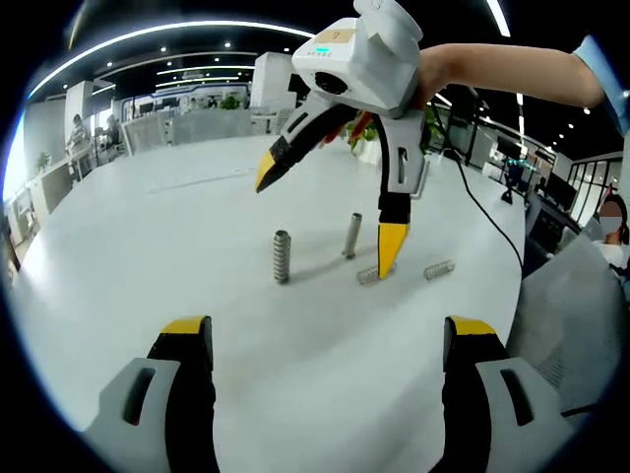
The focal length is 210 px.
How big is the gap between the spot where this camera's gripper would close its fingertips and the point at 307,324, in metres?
0.063

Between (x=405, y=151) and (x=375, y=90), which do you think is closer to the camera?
(x=375, y=90)

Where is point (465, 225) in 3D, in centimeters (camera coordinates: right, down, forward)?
(32.1, -1.3, 39.4)

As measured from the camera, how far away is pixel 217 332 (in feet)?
0.482

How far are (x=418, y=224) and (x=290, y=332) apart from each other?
1.000ft

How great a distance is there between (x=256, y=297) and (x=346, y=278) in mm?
98

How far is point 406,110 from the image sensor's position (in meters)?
0.122

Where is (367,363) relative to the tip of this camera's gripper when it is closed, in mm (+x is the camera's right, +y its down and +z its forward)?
(33, 49, 27)

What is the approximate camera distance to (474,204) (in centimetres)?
54.4

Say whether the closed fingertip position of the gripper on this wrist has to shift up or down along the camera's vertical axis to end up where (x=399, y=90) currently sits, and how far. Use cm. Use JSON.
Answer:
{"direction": "up", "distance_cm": 14.2}

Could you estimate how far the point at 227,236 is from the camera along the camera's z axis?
0.260 metres

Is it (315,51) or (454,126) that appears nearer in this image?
(315,51)

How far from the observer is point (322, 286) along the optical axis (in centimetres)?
21.3

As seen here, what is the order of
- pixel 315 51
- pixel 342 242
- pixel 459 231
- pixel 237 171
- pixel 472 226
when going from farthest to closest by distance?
1. pixel 237 171
2. pixel 472 226
3. pixel 459 231
4. pixel 342 242
5. pixel 315 51

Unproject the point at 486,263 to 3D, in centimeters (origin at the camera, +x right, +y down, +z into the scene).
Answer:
(28.4, 5.7, 27.7)

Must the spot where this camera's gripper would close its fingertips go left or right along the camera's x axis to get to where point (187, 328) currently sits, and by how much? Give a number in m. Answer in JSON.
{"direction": "left", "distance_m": 0.068}

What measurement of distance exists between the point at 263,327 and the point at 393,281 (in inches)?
5.96

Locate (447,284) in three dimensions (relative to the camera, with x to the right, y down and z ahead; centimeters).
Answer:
(16.2, 7.0, 23.1)

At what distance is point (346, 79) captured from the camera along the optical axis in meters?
0.094

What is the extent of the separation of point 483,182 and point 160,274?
1428mm

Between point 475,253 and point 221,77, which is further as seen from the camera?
point 221,77

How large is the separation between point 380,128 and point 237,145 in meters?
0.807

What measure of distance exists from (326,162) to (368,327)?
22.23 inches

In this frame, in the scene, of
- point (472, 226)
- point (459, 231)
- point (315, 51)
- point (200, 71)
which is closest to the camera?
point (315, 51)

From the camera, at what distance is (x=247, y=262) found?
0.226 metres

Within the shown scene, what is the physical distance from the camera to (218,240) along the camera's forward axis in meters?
0.250

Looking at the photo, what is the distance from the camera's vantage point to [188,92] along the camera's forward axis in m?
3.961
